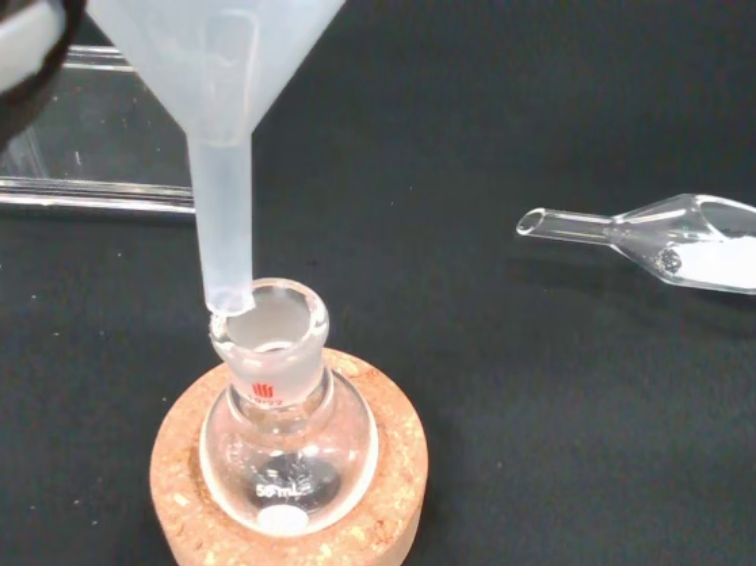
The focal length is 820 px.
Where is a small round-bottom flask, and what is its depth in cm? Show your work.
Location: (289, 436)
Endpoints: (213, 407), (367, 407)
Apparent size = 367 - 213 = 154 px
True size ≈ 4.3 cm
Depth = focal length · true size / apparent size = 820 · 4.3 / 154 = 22.9 cm
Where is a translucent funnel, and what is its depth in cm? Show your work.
Location: (693, 240)
Endpoints: (654, 273), (662, 201)
Apparent size = √((662 - 654)² + (273 - 201)²) = 72 px
True size ≈ 2.8 cm
Depth = focal length · true size / apparent size = 820 · 2.8 / 72 = 31.9 cm
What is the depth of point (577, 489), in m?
0.269
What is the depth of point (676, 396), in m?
0.295
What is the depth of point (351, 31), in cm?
42.5
